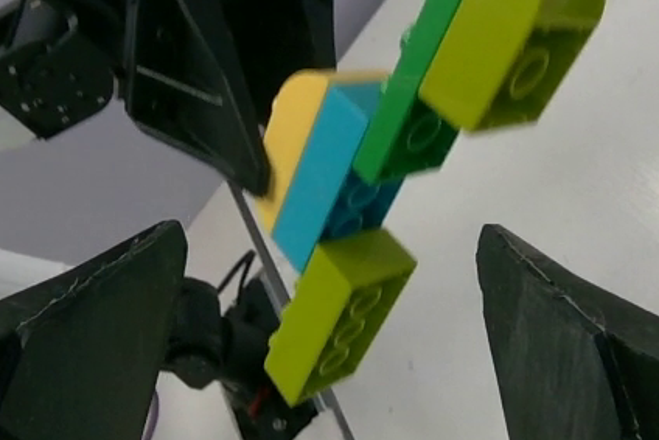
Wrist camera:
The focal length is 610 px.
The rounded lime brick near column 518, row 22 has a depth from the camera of 12.8 cm.
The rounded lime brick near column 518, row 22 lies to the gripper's right.
